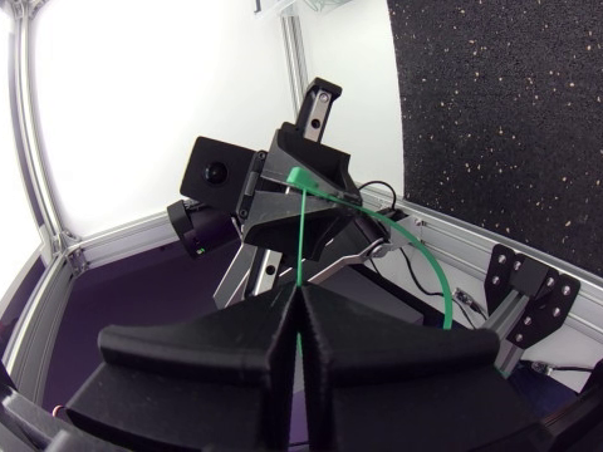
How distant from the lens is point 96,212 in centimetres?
60.3

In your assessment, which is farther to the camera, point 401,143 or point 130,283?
point 130,283

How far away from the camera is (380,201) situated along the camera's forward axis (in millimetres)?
588

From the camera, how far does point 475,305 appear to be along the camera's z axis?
0.449 meters

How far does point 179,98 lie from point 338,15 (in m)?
0.439

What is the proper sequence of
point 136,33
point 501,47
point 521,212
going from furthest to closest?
point 136,33, point 521,212, point 501,47

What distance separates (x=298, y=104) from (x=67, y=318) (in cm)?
253.7

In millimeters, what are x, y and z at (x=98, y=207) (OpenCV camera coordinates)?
(-525, -40, 604)

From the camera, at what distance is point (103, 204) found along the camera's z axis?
60.8 cm

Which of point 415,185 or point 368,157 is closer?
point 415,185

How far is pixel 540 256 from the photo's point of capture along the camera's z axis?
299 millimetres

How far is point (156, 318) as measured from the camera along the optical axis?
1.751 metres

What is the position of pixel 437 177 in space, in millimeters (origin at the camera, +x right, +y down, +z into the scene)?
(239, -83, 455)

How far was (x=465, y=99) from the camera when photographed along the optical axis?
1.141 feet

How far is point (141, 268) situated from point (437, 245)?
8.049ft

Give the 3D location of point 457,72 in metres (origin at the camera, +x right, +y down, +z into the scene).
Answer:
(0.238, -0.230, 0.338)

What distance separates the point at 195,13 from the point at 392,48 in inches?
20.19

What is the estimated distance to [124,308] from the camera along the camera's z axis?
184.6cm

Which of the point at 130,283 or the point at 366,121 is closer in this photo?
the point at 366,121

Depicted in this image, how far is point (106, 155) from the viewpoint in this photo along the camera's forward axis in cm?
57.5

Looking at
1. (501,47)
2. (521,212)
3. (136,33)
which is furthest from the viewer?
(136,33)

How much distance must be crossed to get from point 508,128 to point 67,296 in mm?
896

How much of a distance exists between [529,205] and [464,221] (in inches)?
5.15
